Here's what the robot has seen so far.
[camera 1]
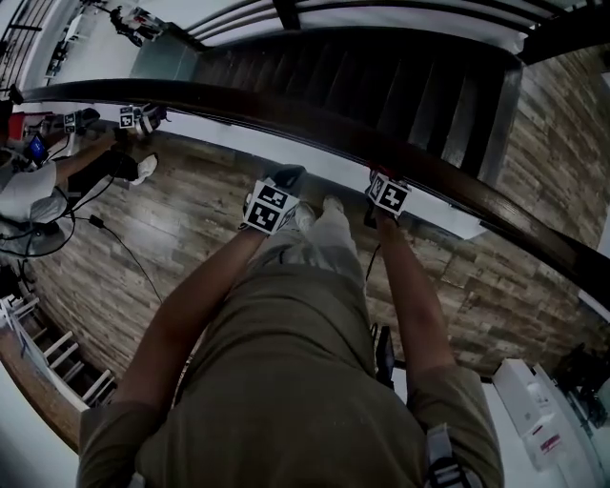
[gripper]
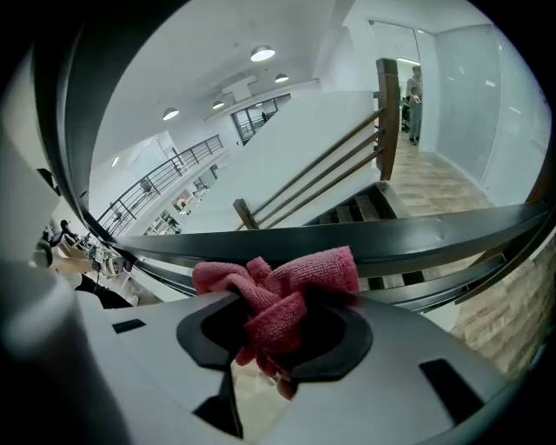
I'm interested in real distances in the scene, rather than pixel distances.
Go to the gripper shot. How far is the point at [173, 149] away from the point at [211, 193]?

16.2 ft

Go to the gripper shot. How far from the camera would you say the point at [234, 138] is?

22.8 ft

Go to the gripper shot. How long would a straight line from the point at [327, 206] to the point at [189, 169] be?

19.9 ft

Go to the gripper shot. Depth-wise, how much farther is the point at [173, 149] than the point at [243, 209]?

7.9 ft

